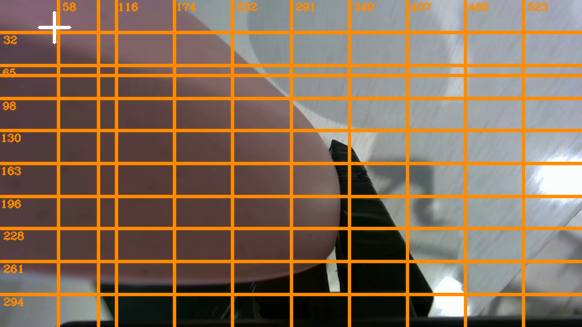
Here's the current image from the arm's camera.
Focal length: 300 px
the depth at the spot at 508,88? Somewhere near 17.8 cm.
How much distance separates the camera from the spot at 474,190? Somewhere near 18.8 cm.
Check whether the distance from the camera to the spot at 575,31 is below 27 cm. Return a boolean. True
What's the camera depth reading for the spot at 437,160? Somewhere near 19.9 cm.
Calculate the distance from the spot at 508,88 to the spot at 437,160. Around 5.9 cm, point to point.
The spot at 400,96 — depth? Looks like 21.1 cm.
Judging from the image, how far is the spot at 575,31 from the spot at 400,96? Close to 9.5 cm.
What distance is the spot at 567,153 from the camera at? 16.4 cm, roughly.
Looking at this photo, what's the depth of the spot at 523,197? I'd say 17.4 cm.
